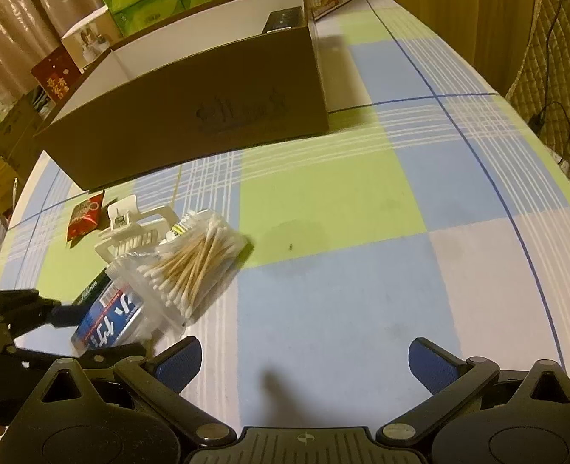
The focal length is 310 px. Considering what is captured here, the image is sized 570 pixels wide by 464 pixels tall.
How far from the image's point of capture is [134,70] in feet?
1.523

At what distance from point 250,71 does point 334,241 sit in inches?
6.32

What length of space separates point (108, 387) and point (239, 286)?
0.162m

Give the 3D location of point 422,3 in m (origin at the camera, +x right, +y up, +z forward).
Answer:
(0.310, 0.557, 0.558)

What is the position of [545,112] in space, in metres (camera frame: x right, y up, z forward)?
(0.568, 0.289, 0.495)

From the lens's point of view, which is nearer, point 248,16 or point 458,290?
point 458,290

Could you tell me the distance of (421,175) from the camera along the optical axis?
25.0 centimetres

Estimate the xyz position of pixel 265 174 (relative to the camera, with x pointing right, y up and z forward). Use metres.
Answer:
(-0.019, 0.054, 0.297)

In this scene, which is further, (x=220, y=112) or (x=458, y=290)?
(x=220, y=112)

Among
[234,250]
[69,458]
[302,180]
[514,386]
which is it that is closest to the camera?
[69,458]

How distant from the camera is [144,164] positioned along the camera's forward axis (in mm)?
341

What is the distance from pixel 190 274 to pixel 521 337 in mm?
235

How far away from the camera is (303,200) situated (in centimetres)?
26.6

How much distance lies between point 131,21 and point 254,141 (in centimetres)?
42.4

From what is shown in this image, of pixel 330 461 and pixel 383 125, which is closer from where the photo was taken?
pixel 330 461

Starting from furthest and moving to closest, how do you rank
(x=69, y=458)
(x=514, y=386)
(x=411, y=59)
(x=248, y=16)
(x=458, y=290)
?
1. (x=248, y=16)
2. (x=411, y=59)
3. (x=458, y=290)
4. (x=514, y=386)
5. (x=69, y=458)

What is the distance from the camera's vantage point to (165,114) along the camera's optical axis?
283 mm

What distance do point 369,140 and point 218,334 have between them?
21.8cm

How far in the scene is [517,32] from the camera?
1.903ft

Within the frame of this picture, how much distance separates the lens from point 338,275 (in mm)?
218

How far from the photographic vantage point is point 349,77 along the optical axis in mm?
359

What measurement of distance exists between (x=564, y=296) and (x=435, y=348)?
151 millimetres

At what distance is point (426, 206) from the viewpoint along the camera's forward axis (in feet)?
0.761
